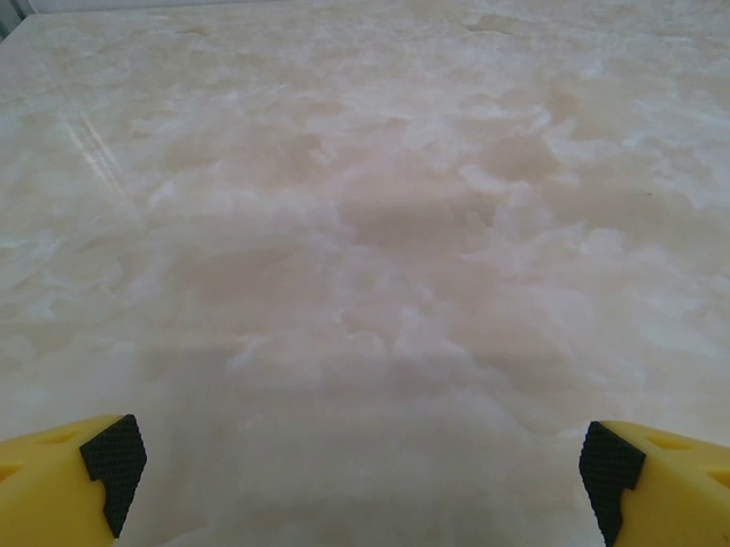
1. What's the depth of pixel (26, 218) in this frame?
roughly 0.22 m
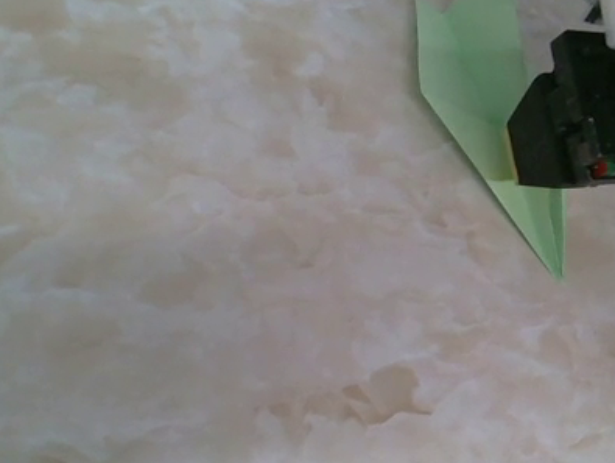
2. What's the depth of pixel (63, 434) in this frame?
roughly 0.25 m
